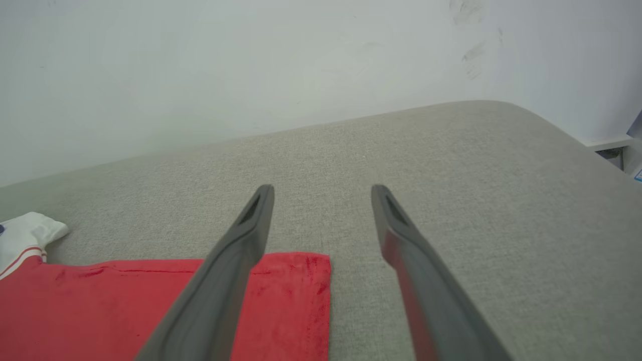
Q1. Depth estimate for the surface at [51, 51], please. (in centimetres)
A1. Approximately 44.2 centimetres

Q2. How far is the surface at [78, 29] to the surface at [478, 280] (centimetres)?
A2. Approximately 70.1 centimetres

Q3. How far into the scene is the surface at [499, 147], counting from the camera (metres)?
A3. Approximately 0.275 metres

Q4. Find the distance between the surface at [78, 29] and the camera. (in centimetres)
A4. Approximately 42.4 centimetres

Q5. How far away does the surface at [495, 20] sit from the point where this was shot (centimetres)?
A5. Approximately 44.9 centimetres

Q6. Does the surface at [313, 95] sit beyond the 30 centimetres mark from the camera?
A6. Yes

